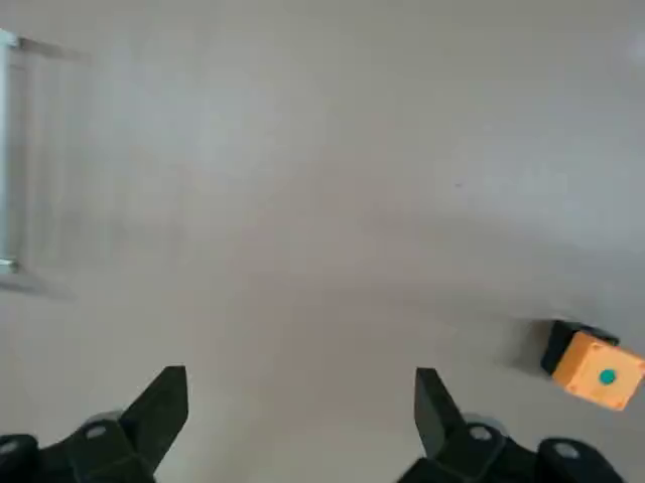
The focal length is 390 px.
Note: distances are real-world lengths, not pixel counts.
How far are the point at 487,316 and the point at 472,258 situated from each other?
8.8 cm

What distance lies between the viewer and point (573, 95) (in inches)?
19.31

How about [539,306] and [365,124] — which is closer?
[365,124]

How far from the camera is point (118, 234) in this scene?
1.771 ft

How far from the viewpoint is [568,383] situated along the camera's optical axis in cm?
48.5

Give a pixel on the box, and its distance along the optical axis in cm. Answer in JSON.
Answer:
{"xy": [596, 368], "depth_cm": 47.5}

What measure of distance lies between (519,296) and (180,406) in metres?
0.516

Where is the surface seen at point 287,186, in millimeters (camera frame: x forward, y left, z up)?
(521, 48, 80)

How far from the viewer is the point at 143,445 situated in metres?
0.109

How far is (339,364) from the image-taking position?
0.566 m

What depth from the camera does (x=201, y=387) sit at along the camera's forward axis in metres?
0.579

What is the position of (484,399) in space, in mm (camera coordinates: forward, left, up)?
(570, -235, -225)

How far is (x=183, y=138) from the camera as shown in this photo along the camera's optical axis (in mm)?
513

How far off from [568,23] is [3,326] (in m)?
0.871

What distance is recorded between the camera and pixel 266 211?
1.730 feet

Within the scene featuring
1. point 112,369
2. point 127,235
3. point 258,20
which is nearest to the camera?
point 258,20

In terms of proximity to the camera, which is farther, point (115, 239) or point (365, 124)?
point (115, 239)

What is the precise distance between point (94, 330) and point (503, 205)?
0.603 m
